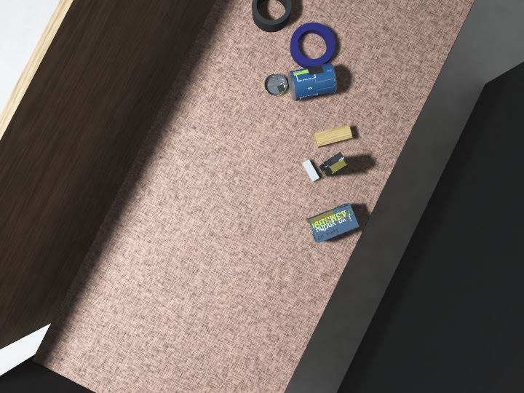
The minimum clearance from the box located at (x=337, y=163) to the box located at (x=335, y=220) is 80 millimeters.
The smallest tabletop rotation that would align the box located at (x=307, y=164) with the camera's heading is 29 degrees.
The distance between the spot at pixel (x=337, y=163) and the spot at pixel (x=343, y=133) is 129 millimeters.
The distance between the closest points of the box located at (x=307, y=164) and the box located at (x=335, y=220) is 82 millimeters.
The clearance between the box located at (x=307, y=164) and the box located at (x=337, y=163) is 15 millimeters.
